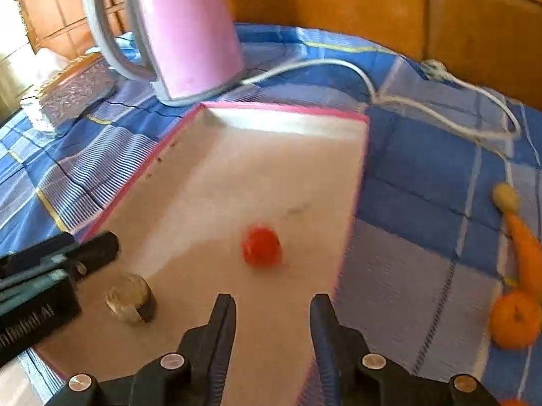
The camera defines the axes x forward, y left, z up. What's the position of the pink electric kettle relative to it in inches?
(12.1, 4.4, 9.7)
